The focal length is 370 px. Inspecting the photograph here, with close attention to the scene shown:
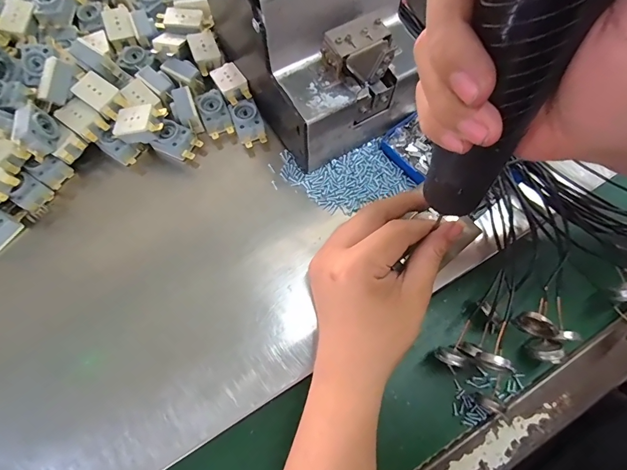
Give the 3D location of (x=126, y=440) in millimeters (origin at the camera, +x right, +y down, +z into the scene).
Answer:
(-139, 152, 272)

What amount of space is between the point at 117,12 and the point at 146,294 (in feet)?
1.055

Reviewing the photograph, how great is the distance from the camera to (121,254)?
0.463 metres

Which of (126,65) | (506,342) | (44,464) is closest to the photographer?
(44,464)

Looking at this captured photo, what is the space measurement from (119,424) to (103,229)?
0.850 feet

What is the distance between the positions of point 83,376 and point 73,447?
0.110 meters

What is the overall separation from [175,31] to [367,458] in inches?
16.74

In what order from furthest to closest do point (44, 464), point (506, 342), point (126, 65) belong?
point (126, 65), point (506, 342), point (44, 464)

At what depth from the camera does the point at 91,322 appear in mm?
400

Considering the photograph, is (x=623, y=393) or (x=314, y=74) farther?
(x=623, y=393)

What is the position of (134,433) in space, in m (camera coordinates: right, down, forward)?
(-0.133, 0.148, 0.274)

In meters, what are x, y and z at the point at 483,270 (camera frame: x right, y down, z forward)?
(0.156, 0.033, 0.337)

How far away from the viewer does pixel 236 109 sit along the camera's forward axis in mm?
350

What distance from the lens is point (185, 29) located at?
0.384 m

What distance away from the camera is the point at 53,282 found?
1.274 feet

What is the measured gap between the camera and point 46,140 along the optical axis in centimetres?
31.9

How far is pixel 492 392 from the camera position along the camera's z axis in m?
0.301

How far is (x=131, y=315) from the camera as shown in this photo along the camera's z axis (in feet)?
1.454

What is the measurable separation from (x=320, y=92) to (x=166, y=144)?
155 millimetres

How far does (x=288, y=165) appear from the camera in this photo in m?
0.348

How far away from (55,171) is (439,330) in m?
0.375

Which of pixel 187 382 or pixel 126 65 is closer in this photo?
pixel 187 382

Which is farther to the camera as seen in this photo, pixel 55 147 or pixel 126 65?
pixel 126 65
